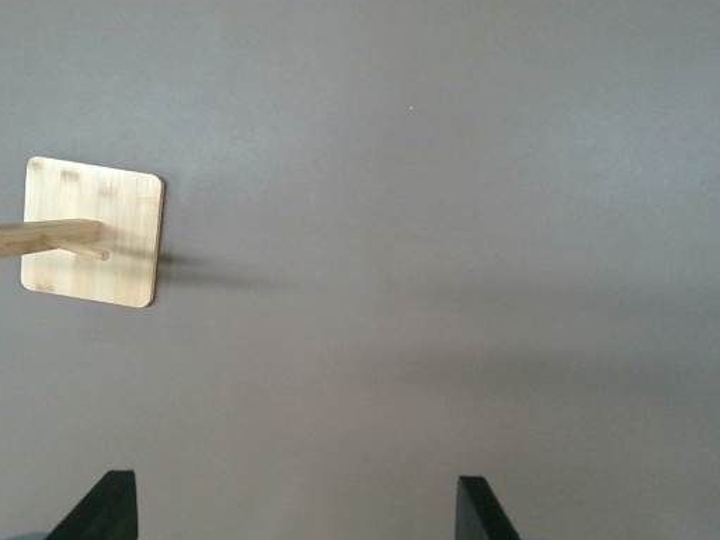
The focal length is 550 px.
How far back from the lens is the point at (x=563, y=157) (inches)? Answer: Estimated at 25.5 in.
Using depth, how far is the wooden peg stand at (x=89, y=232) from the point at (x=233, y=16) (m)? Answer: Best guess: 0.293 m.
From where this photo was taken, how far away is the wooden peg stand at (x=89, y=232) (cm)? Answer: It's about 60.1 cm away.
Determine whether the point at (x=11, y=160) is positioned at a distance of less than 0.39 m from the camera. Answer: Nope
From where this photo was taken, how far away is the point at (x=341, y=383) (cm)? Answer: Approximately 66.9 cm.
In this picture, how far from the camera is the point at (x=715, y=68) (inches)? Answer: The depth is 25.2 in.
